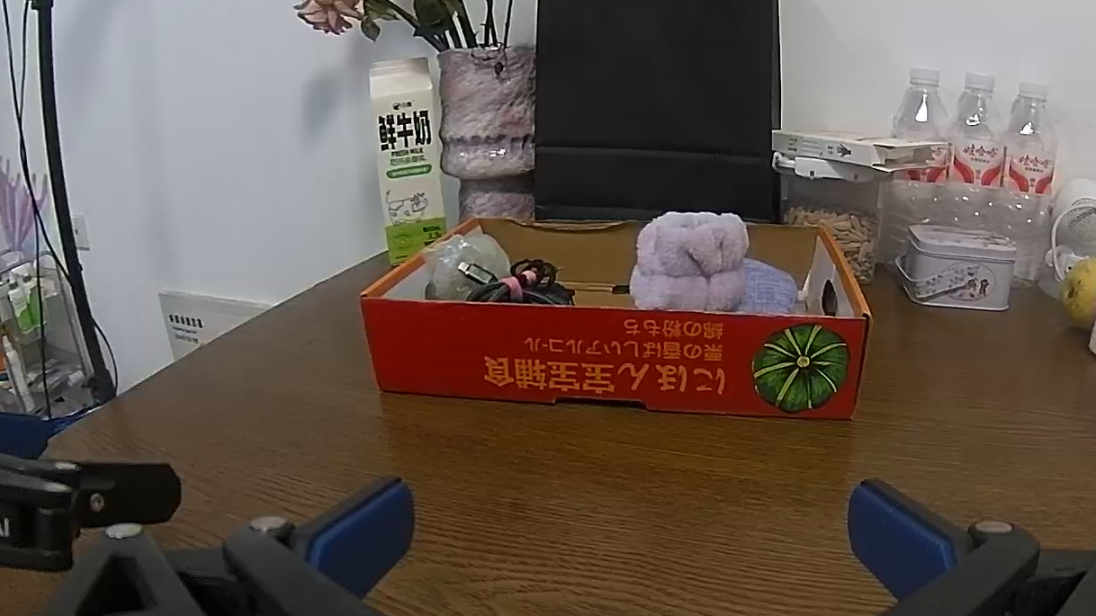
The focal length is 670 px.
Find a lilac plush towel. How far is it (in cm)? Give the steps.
Pixel: (689, 272)
Endpoints: (635, 260), (744, 262)
Size in the image = sqrt((744 - 635)^2 + (262 - 260)^2) = 109 px
Physical size: about 6.8 cm
Distance from the camera = focal length * physical size / size in the image = 670 * 6.8 / 109 = 41.8 cm
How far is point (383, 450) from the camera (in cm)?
38.3
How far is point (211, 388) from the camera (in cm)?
45.6
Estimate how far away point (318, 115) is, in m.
0.901
